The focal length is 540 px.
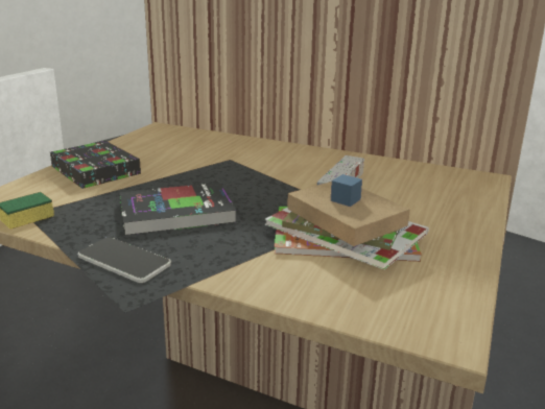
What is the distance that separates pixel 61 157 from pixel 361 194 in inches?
27.80

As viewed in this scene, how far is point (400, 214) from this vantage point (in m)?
0.934

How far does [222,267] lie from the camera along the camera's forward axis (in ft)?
2.917

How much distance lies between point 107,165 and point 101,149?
0.116m

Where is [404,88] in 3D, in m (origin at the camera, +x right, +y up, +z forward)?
(0.319, 0.282, 1.317)

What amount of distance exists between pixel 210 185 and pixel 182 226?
15.6 centimetres

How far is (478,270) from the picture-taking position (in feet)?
2.959

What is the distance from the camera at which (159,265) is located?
87.4 centimetres

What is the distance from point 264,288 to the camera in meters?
0.838

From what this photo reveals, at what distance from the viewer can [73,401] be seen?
183.5cm

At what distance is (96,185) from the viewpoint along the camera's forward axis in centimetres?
119.2

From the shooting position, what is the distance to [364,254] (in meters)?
0.891

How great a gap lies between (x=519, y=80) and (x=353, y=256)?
0.627 m

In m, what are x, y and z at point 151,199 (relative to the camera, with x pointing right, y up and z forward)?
(-0.238, 0.009, 1.063)

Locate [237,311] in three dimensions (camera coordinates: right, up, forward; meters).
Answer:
(-0.052, -0.157, 0.811)

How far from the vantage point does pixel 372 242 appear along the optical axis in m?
0.912

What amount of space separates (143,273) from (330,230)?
0.315 meters

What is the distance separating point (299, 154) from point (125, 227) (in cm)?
56.8
